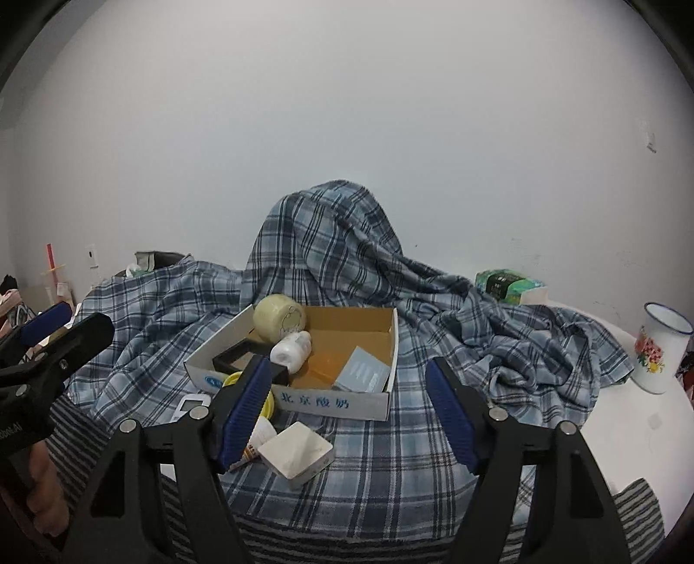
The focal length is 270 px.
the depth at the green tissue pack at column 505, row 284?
43.6 centimetres.

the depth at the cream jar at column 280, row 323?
34.8 centimetres.

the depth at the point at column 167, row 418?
22.6 centimetres.

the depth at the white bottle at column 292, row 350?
29.6 centimetres.

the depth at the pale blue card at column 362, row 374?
26.1 centimetres.

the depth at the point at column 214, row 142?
52.0 centimetres.

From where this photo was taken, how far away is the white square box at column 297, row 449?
Roughly 18.6 centimetres.

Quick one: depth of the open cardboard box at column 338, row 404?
Somewhere near 23.5 centimetres.

